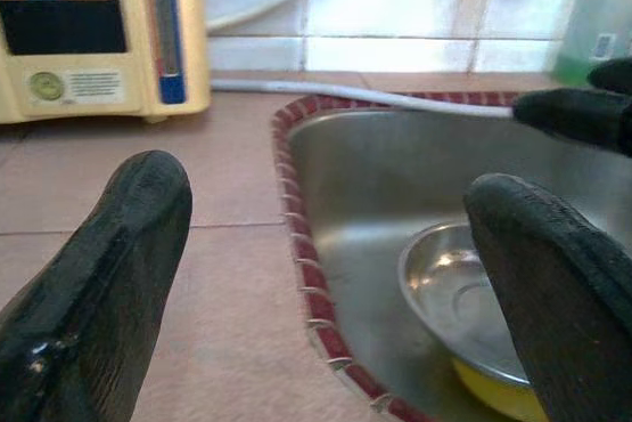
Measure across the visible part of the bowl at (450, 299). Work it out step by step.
Actual size ~ 13.7 cm
Endpoints: (423, 231), (496, 409)
Apparent size = sqrt((496 - 423)**2 + (409 - 231)**2) = 192 px
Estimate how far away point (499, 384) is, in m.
0.297
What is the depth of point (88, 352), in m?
0.058
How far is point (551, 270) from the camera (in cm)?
7.4
